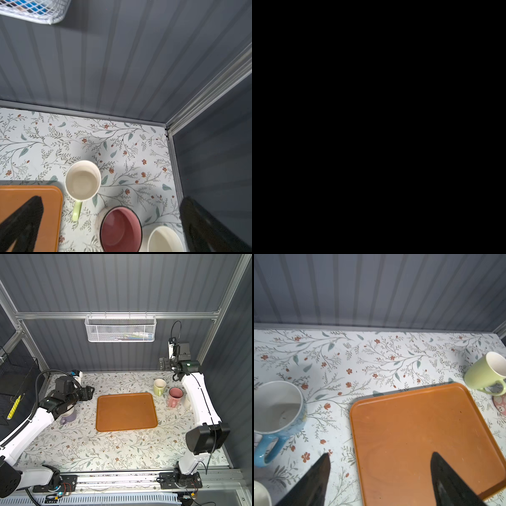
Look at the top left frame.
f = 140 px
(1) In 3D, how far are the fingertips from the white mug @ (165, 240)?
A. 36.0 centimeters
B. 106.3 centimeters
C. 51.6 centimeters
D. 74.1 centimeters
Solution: A
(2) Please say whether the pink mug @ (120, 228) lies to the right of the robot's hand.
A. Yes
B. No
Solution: A
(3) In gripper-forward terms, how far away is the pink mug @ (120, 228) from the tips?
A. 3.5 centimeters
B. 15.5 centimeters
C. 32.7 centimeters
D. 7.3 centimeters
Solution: B
